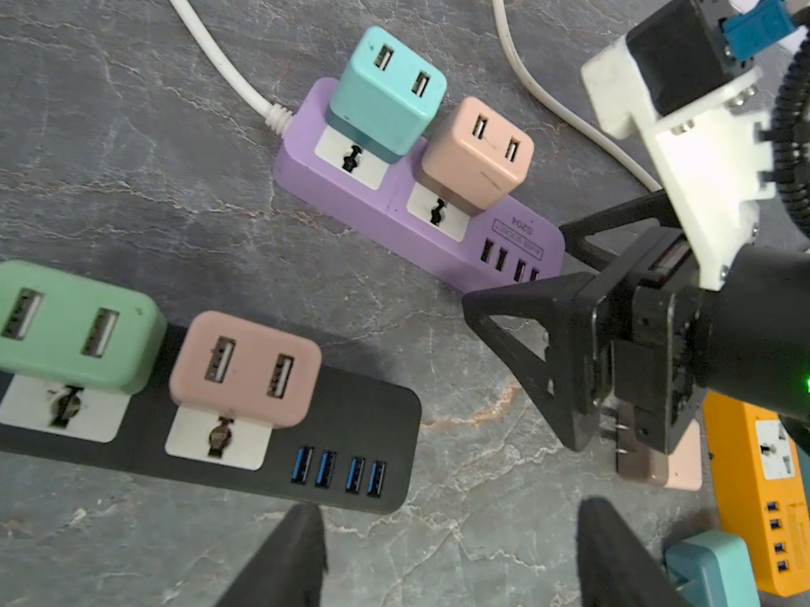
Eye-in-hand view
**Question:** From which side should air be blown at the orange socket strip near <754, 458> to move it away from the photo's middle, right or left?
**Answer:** left

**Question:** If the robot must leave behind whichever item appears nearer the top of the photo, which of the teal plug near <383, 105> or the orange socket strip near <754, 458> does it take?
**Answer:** the orange socket strip

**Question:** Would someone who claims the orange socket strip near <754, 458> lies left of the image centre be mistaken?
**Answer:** yes

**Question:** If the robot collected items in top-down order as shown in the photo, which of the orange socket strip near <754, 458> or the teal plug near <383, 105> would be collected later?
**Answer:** the orange socket strip

